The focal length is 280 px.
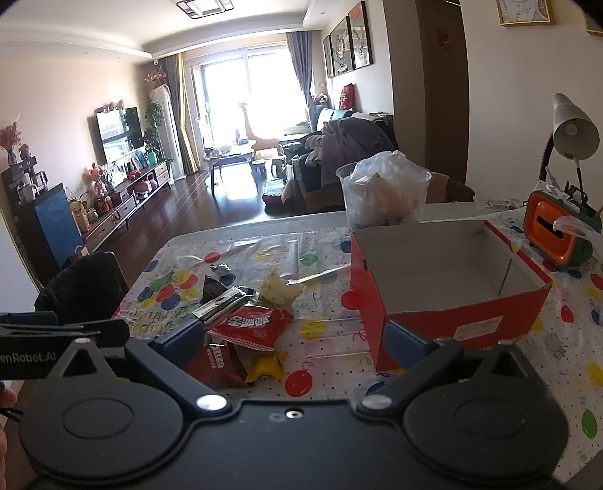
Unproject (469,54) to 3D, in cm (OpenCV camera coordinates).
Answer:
(83.1, -97.3, 88.8)

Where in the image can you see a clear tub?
(384, 200)

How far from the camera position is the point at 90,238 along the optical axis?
214.9 cm

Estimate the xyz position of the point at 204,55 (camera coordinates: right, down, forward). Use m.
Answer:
(-1.596, -3.515, 3.777)

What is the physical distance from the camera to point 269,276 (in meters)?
0.487

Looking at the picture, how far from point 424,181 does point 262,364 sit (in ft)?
1.683

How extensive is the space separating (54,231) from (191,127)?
11.455 ft

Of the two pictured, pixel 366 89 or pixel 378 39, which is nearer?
pixel 378 39

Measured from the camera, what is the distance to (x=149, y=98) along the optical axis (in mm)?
3840

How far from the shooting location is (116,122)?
9.980 feet

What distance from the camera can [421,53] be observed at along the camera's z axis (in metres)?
1.680

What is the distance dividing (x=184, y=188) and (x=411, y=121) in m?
3.496

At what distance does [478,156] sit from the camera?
1099 mm

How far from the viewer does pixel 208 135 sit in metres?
4.528

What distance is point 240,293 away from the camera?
503mm

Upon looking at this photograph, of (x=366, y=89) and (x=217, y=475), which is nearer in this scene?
(x=217, y=475)

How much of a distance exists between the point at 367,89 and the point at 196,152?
3490 mm

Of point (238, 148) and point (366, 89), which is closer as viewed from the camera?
point (366, 89)

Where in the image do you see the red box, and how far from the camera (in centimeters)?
(449,317), 29.1 centimeters
